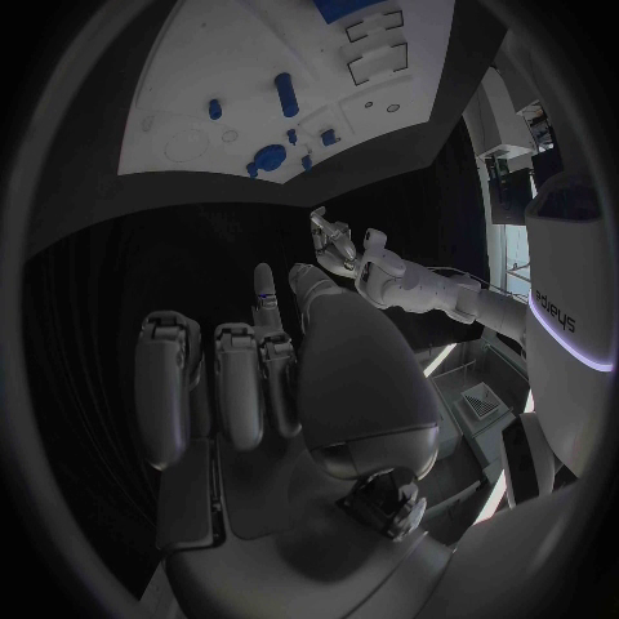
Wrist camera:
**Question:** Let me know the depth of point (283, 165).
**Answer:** about 33.8 centimeters

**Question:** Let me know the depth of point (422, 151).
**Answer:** about 37.9 centimeters

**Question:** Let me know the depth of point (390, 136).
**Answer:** about 29.3 centimeters

